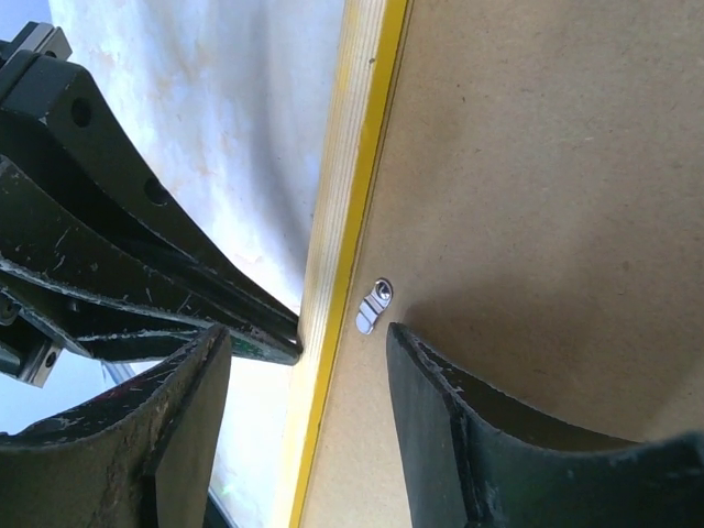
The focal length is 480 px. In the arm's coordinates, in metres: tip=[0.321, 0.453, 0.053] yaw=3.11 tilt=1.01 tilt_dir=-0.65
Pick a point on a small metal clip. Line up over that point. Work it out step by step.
Small metal clip: pixel (374, 303)
Spot straight below the gripper: (354, 316)
Error right in the image ≈ 0.009 m
Error up in the image ≈ 0.008 m
Image right, in the arm's axes = (cos(yaw), sin(yaw)) = (cos(3.11), sin(3.11)) = (-1.000, 0.032)
Image up, in the arm's axes = (-sin(yaw), cos(yaw)) = (-0.032, -1.000)
Move = error right × image right + error up × image up = 0.009 × (-1.000, 0.032) + 0.008 × (-0.032, -1.000) = (-0.009, -0.008) m
Target = tip + move = (0.321, 0.453) + (-0.009, -0.008) = (0.312, 0.445) m
Length of the move = √((-0.009)² + (-0.008)²) = 0.012 m
Lined up already (within 0.02 m)? 0.012 < 0.02, so yes
